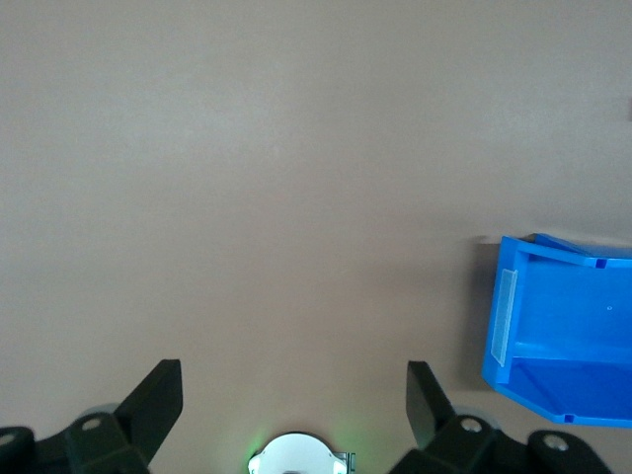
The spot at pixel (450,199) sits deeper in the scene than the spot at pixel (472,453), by 51.8 cm.
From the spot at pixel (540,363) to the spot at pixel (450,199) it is 33.5 cm.
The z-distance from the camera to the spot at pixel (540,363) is 66.3 cm.
